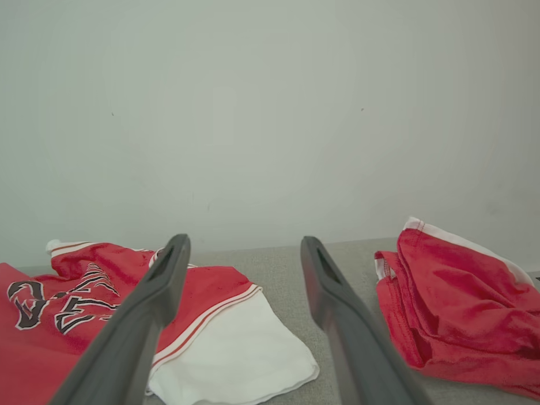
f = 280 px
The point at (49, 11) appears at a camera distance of 574 mm.
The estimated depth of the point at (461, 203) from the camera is 726 mm.
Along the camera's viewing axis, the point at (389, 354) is 67 mm out.
